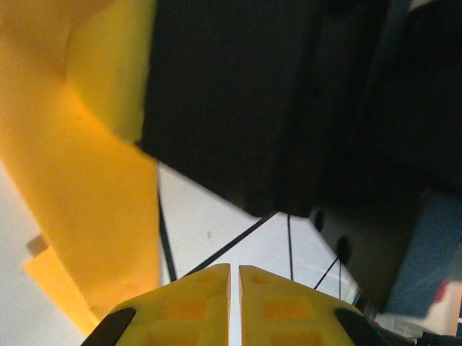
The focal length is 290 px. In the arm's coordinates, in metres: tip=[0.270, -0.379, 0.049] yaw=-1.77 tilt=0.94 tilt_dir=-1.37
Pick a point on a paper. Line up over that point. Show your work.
Paper: pixel (86, 179)
Going straight down, the gripper lands at: (160, 249)
Error right in the picture ~ -0.028 m
Error up in the picture ~ 0.032 m
Picture right, in the arm's axes = (cos(yaw), sin(yaw)) = (cos(-1.77), sin(-1.77)) = (-0.198, -0.980)
Picture up, in the arm's axes = (-sin(yaw), cos(yaw)) = (0.980, -0.198)
Move = error right * picture right + error up * picture up = -0.028 * (-0.198, -0.980) + 0.032 * (0.980, -0.198) = (0.037, 0.021) m
Target = tip + move = (0.270, -0.379) + (0.037, 0.021) = (0.307, -0.358) m
Distance to move = sqrt(0.037**2 + 0.021**2) = 0.043 m
Lined up before moving (within 0.02 m)? 0.043 >= 0.02, so no
